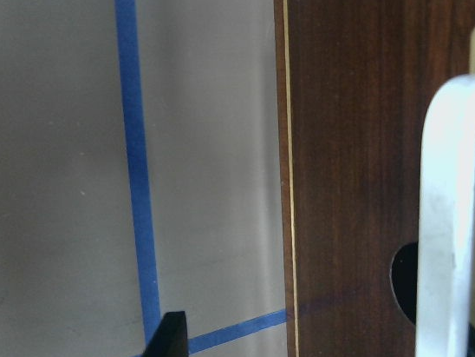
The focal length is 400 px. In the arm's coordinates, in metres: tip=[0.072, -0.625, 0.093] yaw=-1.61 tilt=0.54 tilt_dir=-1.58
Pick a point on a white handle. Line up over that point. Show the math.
White handle: at (457, 111)
Going straight down, the gripper lands at: (214, 255)
Offset right in the image ≈ 0.009 m
Offset up in the image ≈ 0.078 m
Image right, in the arm's axes = (cos(yaw), sin(yaw)) = (cos(-1.61), sin(-1.61)) = (-0.039, -0.999)
Image up, in the arm's axes = (-sin(yaw), cos(yaw)) = (0.999, -0.039)
Move = offset right * image right + offset up * image up = 0.009 * (-0.039, -0.999) + 0.078 * (0.999, -0.039) = (0.078, -0.012) m
Goal = tip + move = (0.072, -0.625) + (0.078, -0.012) = (0.150, -0.637) m
Length of the move = sqrt(0.078^2 + (-0.012)^2) = 0.079 m
Lined up already (within 0.02 m)? 0.079 >= 0.02, so no
